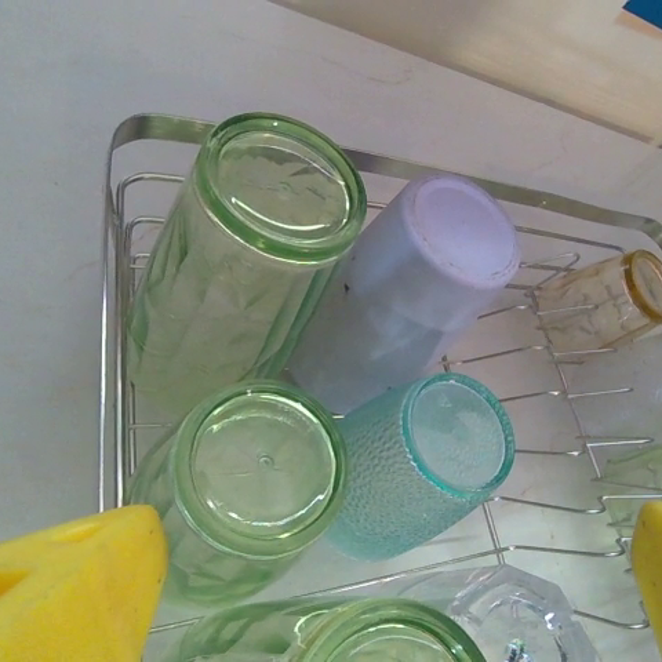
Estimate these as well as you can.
1. How far forward of the tool tip is the amber cup, along the tool axis (cm)?
The amber cup is 28.4 centimeters ahead.
2. From the wrist camera view, is the amber cup on the gripper's left side? Answer yes or no.
No
